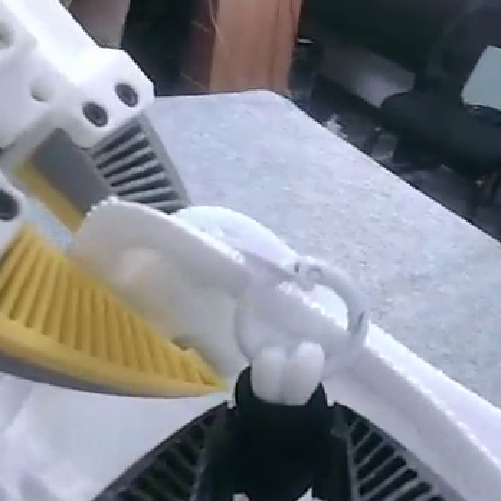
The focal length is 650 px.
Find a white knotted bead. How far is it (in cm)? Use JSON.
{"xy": [290, 372], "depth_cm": 12.4}
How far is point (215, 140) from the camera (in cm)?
69.8
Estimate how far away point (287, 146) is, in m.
0.72
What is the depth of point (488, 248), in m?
0.64
